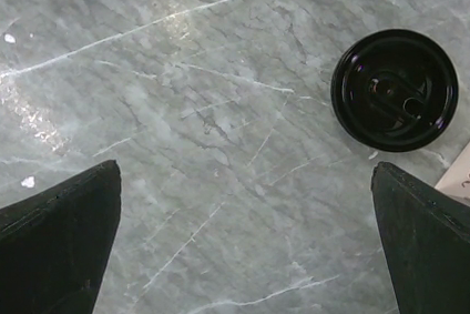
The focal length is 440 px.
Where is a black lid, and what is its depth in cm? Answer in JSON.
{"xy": [395, 81], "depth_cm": 33.4}
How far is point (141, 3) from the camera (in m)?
0.33
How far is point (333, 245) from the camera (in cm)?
34.6
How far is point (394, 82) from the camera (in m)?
0.33
